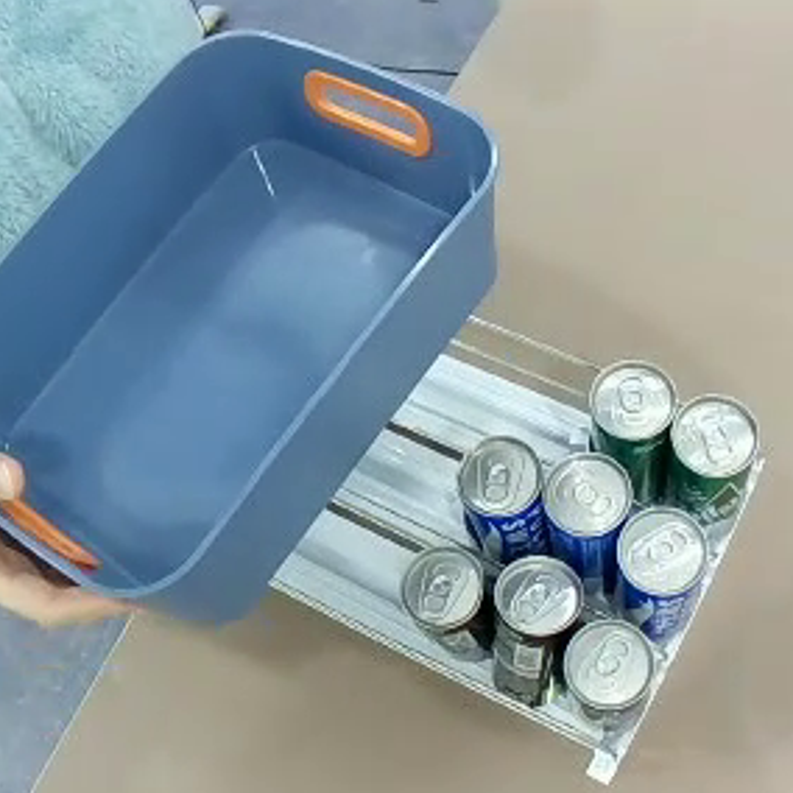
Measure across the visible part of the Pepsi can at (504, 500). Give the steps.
Physical span ≈ 4.4 cm
Endpoints: (466, 504), (541, 497)
Span in the image = √((541 - 466)² + (504 - 497)²) = 75 px
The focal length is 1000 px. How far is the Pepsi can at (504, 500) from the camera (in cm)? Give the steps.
Distance from the camera = focal length × physical span / span in the image = 1000 × 4.4 / 75 = 58.7 cm
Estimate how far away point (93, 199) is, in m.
0.57
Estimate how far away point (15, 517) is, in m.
0.49
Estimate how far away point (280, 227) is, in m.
0.61
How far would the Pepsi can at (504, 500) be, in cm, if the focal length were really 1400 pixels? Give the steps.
Distance from the camera = focal length × physical span / span in the image = 1400 × 4.4 / 75 = 82.1 cm
